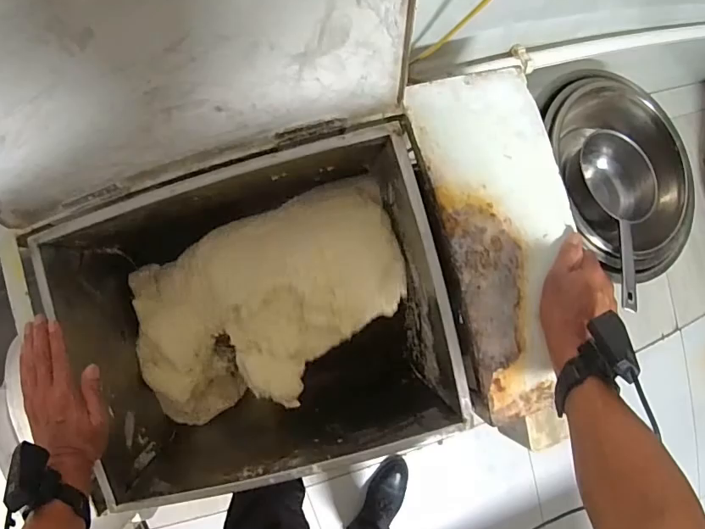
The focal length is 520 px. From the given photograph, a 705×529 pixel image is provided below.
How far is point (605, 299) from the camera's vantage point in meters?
0.493

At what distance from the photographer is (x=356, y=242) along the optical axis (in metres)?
0.600

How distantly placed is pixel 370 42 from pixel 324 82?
0.058 m

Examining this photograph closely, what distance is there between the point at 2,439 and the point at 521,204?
2.095 feet

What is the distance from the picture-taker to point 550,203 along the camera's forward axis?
0.525 metres

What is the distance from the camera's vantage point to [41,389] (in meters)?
0.441

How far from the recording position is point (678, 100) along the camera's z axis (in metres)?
1.404

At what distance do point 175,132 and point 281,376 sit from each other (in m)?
0.334

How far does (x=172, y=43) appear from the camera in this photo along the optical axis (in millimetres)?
328

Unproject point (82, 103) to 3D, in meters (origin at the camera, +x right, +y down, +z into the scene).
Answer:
(-0.201, -0.129, 0.349)

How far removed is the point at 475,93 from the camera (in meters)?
0.522

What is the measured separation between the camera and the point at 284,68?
40.2 cm

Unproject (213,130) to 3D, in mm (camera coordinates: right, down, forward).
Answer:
(-124, -125, 456)

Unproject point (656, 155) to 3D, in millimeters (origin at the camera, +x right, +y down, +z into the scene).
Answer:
(573, -209, 840)

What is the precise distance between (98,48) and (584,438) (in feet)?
1.547

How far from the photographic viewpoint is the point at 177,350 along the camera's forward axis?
635 mm
